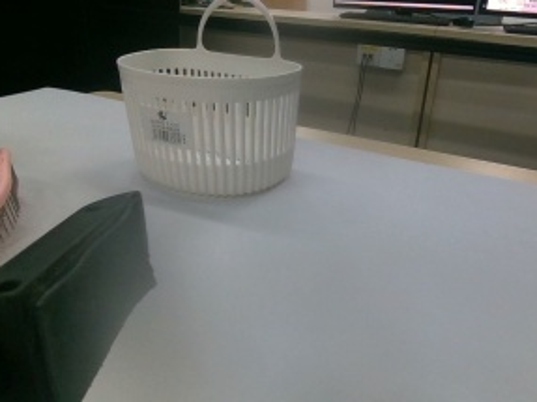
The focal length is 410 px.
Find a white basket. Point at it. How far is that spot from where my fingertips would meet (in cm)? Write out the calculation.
Where the fingertips would meet: at (340, 200), depth ≈ 11.2 cm
White basket: at (210, 100), depth ≈ 29.8 cm
Ahead = object depth - fingertip depth = 29.8 - 11.2 = 18.6 cm
Right of the fingertips ≈ -8.0 cm
Down from the fingertips ≈ -6.3 cm
Total distance = sqrt(ahead^2 + right^2 + down^2) = sqrt(18.6^2 + (-8.0)^2 + (-6.3)^2) = 21.2 cm
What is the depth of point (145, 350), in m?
0.196
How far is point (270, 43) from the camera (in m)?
1.515
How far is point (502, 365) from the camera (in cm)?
19.7
